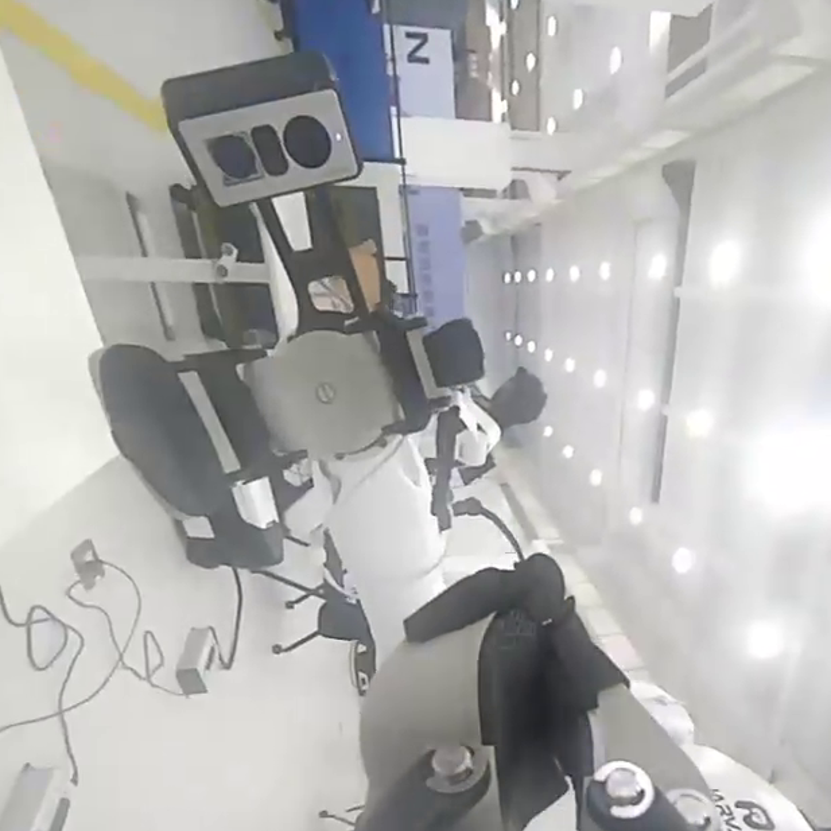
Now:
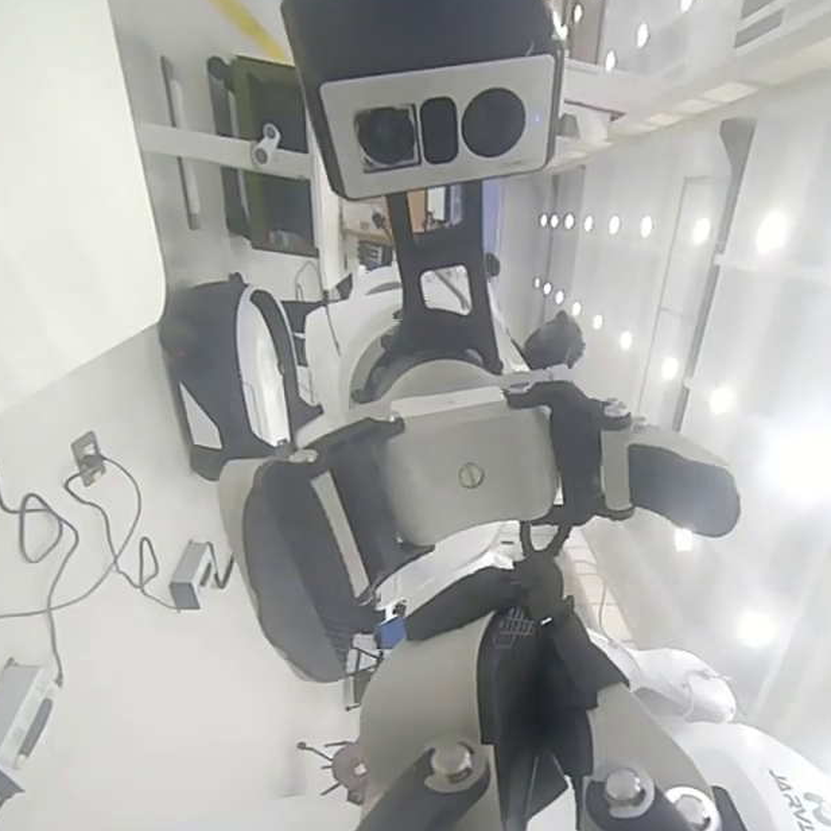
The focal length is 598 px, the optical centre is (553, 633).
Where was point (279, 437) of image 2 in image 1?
[267, 518]
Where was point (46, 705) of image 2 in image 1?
[64, 804]
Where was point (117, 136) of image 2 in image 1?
[72, 305]
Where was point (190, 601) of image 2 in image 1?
[197, 685]
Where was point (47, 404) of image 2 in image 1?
[48, 519]
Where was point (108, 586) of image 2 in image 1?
[115, 682]
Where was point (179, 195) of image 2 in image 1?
[154, 313]
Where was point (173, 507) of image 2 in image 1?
[173, 599]
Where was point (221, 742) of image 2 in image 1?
[243, 818]
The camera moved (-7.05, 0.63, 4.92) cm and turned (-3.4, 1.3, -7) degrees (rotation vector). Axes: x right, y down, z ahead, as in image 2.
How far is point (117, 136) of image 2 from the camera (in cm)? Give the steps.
Match in image 1: (72, 305)
Lens distortion: small
Corrected for the turn = (72, 305) rotated by (3.4, -1.3, 7) degrees = (79, 189)
Shift in y = 189 - 136 = 53 px
Pixels from centre = 189 - 633 = -444 px
Depth = (focal length × move down - pixels from centre × move ahead) / shift = (598 × 0.63 - (-444) × 4.92) / 53 = (376.74 - (-2184.48)) / 53 = 2561.22 / 53 = 48.3 cm
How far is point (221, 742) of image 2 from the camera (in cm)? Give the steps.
Match in image 1: (243, 818)
Lens distortion: small
Corrected for the turn = (243, 818) rotated by (3.4, -1.3, 7) degrees = (212, 742)
Shift in x = 212 - 221 = -9 px, too small to triangulate
Depth by eye ≈ 259.4 cm
